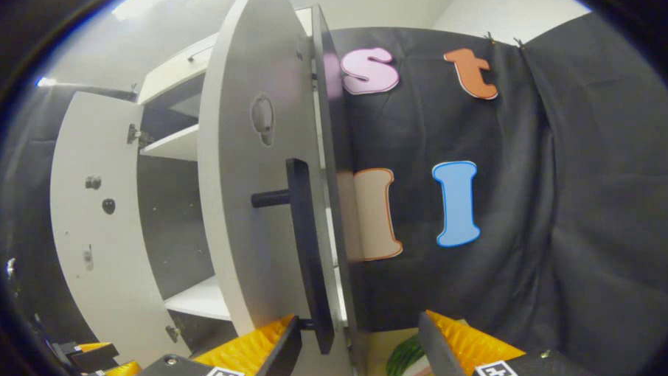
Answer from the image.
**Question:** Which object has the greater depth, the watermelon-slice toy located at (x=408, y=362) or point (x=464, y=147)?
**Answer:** point (x=464, y=147)

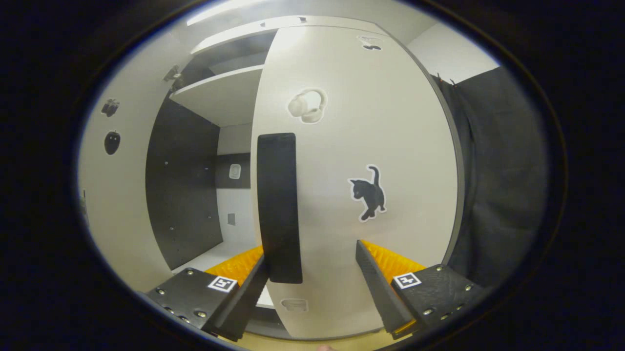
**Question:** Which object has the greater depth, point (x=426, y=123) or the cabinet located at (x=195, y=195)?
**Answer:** cabinet located at (x=195, y=195)

